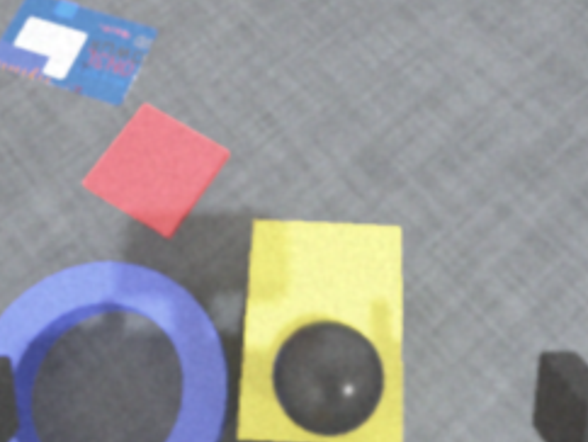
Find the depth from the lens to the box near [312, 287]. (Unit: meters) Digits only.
0.246
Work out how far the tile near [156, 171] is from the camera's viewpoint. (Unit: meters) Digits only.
0.315
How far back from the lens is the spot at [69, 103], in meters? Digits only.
0.333
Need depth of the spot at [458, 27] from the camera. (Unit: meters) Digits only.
0.350
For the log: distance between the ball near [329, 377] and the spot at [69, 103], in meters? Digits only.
0.227
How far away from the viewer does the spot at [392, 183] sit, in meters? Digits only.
0.320
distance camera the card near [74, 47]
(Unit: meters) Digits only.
0.344
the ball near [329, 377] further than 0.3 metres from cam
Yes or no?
No.
